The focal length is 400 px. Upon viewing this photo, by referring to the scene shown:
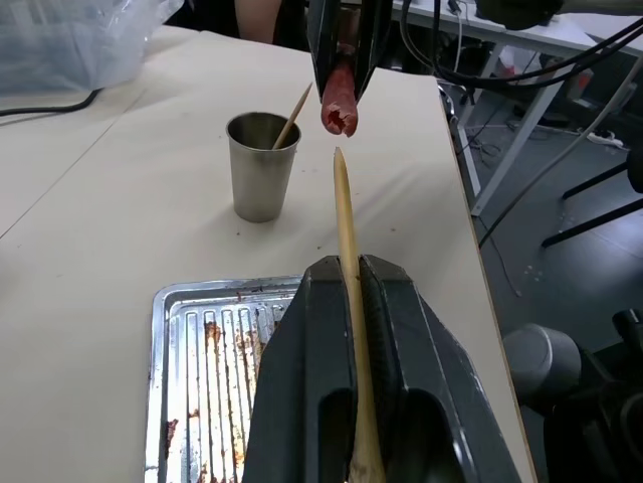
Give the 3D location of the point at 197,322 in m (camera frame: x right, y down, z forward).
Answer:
(-0.084, 0.056, 0.277)

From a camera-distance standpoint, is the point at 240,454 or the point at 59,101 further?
the point at 59,101

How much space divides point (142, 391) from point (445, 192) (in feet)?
1.170

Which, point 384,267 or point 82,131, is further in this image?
point 82,131

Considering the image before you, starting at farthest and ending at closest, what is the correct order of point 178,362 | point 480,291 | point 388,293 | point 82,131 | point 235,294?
point 82,131 → point 480,291 → point 235,294 → point 178,362 → point 388,293

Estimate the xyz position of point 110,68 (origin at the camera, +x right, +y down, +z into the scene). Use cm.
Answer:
(-25.6, -21.4, 48.5)

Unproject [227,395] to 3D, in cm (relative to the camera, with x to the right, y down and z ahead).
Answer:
(-5.6, 9.5, 24.5)

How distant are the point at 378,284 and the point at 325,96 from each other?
0.329 ft

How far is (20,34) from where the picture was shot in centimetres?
43.2

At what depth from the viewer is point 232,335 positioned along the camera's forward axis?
0.900ft

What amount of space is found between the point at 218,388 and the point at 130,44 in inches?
18.01

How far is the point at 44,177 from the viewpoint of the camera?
370mm

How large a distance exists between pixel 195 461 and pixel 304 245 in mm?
191

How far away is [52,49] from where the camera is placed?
1.471ft

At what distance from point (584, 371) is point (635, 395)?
9.0cm

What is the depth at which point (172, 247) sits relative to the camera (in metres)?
0.330

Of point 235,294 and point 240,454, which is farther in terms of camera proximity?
point 235,294

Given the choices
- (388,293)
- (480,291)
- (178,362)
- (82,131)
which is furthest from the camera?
(82,131)

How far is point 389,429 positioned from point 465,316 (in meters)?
0.282

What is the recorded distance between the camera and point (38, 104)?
454 mm

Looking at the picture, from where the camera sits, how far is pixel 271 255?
13.39 inches

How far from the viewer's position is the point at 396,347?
0.210 ft

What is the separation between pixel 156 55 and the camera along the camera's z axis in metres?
0.597
